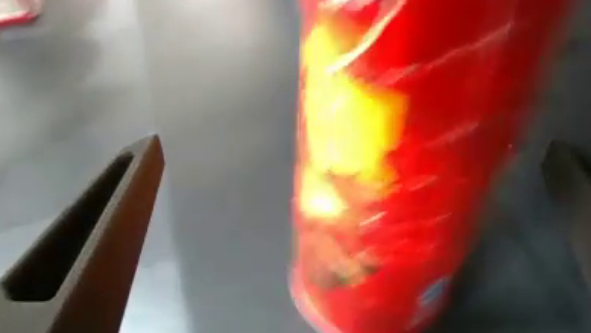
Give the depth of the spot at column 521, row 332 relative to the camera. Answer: In this image, the depth of the spot at column 521, row 332 is roughly 20.7cm.
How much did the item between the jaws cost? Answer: I can't tell its price from the photo.
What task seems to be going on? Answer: The gripper seems to be grasping or releasing a red cylindrical container.
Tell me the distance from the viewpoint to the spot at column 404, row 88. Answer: The distance between the lens and the spot at column 404, row 88 is 10.3cm.
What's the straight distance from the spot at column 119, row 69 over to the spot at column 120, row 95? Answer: The distance from the spot at column 119, row 69 to the spot at column 120, row 95 is 2.4cm.
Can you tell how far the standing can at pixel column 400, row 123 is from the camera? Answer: The scene depth at the standing can at pixel column 400, row 123 is 11.0cm.
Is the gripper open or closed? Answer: It's open.
